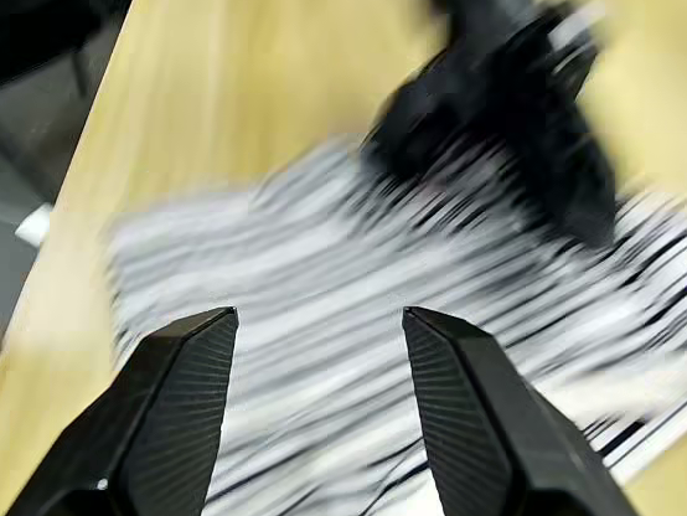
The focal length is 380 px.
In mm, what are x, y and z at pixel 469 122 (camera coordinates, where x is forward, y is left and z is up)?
(196, -62, 66)

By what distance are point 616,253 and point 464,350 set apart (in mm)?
191

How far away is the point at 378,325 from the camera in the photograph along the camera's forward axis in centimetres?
18.7

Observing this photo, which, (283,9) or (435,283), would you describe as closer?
(435,283)

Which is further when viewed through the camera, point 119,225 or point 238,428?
point 119,225

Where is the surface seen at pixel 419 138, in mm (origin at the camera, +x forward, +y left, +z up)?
(214, -41, 64)

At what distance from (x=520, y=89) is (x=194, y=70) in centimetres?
27.4

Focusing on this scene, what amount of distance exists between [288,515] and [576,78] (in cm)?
21.1

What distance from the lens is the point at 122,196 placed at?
241 millimetres

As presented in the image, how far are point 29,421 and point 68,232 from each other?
4.45 inches

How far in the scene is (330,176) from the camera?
255mm

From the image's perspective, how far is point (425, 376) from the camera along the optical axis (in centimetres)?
8.5

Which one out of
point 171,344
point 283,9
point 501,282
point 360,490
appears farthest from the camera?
point 283,9

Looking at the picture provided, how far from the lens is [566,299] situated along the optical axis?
19.6 centimetres

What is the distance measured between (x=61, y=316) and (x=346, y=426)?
0.16 m

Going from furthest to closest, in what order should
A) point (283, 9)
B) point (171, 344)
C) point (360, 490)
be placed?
1. point (283, 9)
2. point (360, 490)
3. point (171, 344)

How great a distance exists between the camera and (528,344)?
18.1cm

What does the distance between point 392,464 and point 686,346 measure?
0.15 meters

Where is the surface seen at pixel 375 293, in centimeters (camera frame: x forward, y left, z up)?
(19.9, -1.7, -1.9)

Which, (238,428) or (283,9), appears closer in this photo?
(238,428)

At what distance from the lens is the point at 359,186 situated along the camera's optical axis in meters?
0.25

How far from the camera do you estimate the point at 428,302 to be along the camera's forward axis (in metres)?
0.20

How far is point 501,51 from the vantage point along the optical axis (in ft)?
0.57
